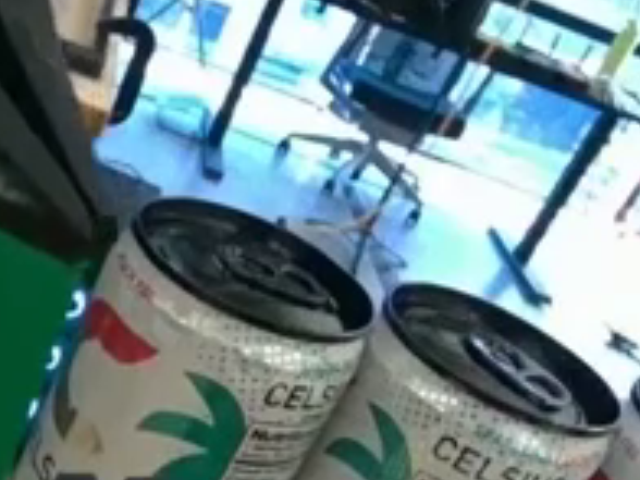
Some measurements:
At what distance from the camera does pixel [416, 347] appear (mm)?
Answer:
229 millimetres.
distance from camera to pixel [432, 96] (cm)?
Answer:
404.7 centimetres.
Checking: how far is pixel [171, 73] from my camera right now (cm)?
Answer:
398.3 centimetres.
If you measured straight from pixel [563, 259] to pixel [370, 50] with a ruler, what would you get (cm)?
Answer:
110.5 centimetres.
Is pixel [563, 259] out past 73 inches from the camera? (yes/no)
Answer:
Yes.
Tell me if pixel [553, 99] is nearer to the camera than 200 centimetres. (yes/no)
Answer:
No.
